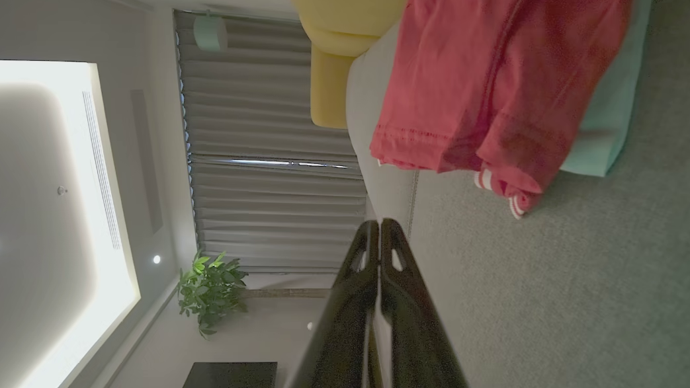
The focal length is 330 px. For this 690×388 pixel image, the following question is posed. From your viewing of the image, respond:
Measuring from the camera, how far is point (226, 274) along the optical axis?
11.534ft

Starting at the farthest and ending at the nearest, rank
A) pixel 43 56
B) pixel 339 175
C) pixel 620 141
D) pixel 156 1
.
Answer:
1. pixel 339 175
2. pixel 156 1
3. pixel 43 56
4. pixel 620 141

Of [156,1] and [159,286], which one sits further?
[159,286]

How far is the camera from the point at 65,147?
7.488 ft

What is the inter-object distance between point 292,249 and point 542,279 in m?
4.21

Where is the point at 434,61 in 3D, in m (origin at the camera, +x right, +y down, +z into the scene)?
(0.042, -0.063, 0.152)

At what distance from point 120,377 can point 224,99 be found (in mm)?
2732

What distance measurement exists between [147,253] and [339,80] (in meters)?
2.66

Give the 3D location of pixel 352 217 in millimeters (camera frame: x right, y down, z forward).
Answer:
(94, 292, 4093)

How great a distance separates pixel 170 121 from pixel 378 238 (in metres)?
4.06

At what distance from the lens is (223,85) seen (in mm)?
3574

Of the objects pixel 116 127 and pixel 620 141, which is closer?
pixel 620 141

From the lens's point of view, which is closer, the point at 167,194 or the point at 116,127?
the point at 116,127

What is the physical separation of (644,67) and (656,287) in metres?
0.08

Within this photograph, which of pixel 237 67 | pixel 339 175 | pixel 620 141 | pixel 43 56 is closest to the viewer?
pixel 620 141

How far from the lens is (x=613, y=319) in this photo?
116 millimetres

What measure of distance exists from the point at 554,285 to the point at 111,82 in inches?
141.58

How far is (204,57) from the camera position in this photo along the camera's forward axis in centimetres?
348.5

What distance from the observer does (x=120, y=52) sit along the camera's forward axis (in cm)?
299.6

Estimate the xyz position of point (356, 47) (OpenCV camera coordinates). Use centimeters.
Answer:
(6.6, -79.0, 177.6)

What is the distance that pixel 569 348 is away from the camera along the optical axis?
13.6 centimetres

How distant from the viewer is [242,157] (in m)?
3.83

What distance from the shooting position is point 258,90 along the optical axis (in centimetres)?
359.2
